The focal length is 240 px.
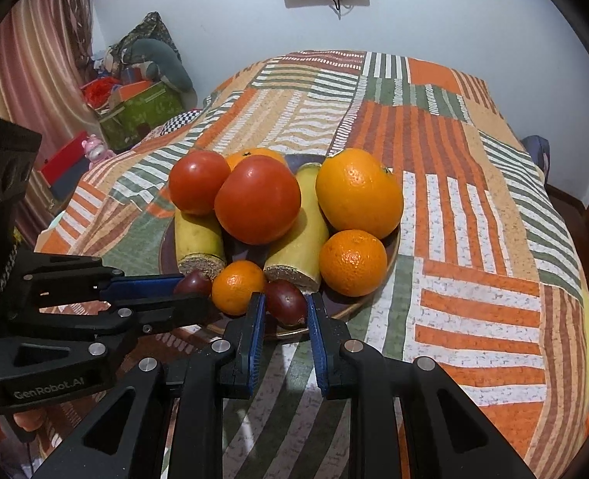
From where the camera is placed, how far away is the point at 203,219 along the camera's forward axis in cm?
15.9

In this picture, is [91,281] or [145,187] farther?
[145,187]

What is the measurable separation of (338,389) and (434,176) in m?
0.219

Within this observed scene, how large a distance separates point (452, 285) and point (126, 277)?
0.671ft

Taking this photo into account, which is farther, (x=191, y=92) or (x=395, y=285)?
(x=191, y=92)

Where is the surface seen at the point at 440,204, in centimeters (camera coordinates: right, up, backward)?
(12.9, 3.1, -18.2)

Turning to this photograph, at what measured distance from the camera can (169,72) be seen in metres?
1.060

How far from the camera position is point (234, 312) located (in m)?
0.130

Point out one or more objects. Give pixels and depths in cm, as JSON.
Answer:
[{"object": "plate", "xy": [394, 254], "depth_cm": 14.3}]

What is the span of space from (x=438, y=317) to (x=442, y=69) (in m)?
0.582

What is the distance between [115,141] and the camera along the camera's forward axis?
3.761 feet

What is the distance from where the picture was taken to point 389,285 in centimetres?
14.2

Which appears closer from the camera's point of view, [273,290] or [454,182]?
[273,290]

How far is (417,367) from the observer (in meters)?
0.063

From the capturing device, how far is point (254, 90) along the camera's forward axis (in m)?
0.380

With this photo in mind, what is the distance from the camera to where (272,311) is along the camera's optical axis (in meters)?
0.120

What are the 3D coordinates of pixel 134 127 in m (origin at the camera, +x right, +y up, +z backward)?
(-0.922, 0.663, -1.055)

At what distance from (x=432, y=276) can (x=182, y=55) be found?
1.708 meters
